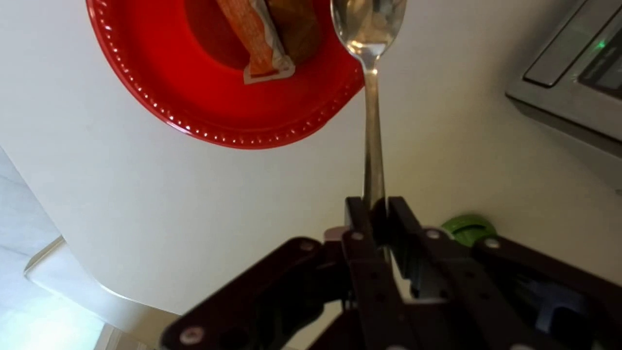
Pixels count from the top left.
[request] Next: the surface at (74, 199) or the red bowl located at (203, 99), which is closer to the camera?
[reply] red bowl located at (203, 99)
[request] I'm wondering how far the red bowl located at (203, 99) is from the surface at (28, 252). Give it in mm.
[reply] 1204
[request] By what amount is the surface at (122, 240) deeper than the orange packet located at (251, 37), in mm?
[reply] 73
[request] Could you work out the distance between the orange packet located at (251, 37) and the surface at (122, 240), in mm?
[reply] 191
[request] Along the viewing direction, how far away is the surface at (313, 253), in mm?
[reply] 115
[request] How far back is the surface at (68, 259) relative to the surface at (388, 53), as seen by the camera, in mm?
[reply] 309
[request] Tell me how far into the scene the surface at (28, 252) sits, measured from the camera. Give it in mm.
[reply] 1078
[request] So how far is the surface at (390, 328) from the surface at (74, 199), in mm?
[reply] 267
